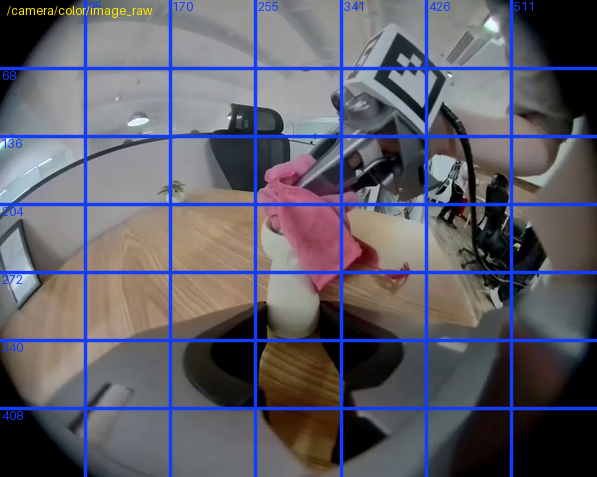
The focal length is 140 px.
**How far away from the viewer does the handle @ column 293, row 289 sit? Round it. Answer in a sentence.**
I'd estimate 10 centimetres.

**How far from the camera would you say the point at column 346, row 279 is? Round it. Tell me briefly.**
About 14 centimetres.

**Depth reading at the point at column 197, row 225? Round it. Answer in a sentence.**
Its depth is about 25 centimetres.

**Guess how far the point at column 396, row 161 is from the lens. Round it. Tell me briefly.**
11 centimetres from the camera.

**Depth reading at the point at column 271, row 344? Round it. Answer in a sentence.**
That's 9 centimetres.

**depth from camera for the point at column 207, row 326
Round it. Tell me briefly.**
Around 6 centimetres.

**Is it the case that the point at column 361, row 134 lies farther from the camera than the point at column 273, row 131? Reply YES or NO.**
NO

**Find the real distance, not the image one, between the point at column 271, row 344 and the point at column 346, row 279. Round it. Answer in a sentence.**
The distance is about 10 centimetres.

